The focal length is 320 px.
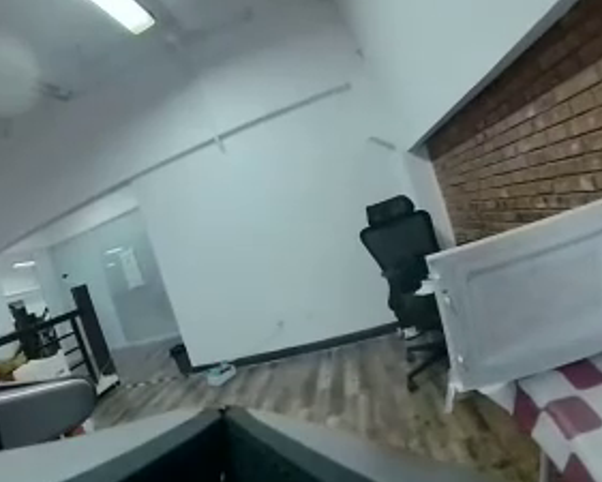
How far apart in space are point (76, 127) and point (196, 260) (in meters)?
2.097

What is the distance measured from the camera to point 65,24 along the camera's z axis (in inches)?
77.95

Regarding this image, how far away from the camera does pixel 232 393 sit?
236.3 cm

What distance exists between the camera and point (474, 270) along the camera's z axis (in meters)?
0.510

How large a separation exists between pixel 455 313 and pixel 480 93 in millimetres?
1325

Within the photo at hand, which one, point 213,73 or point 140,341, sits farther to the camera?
point 140,341

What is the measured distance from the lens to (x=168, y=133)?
2.848m

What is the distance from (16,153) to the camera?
3040 millimetres

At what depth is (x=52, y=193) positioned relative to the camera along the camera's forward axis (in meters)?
3.018

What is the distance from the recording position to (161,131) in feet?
9.359

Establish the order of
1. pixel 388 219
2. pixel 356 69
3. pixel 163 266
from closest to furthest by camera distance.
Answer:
pixel 388 219, pixel 356 69, pixel 163 266

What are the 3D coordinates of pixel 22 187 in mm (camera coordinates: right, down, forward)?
(-3395, -712, 3059)

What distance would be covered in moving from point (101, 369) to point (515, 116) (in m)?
4.024

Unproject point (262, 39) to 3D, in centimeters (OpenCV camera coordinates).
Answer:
(-29.0, -185.3, 271.0)

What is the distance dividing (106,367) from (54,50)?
3.353m

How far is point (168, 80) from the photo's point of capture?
281.8 cm

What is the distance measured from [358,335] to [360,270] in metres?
0.557

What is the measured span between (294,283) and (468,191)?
1526 mm

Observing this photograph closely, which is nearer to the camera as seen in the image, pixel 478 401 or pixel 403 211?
pixel 478 401

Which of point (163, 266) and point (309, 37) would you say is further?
point (163, 266)

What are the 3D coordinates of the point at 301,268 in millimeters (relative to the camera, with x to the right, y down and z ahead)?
(3, 238, 2788)

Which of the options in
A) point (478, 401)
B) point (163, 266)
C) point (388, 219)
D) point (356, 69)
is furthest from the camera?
point (163, 266)

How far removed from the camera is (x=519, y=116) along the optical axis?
119.3 centimetres
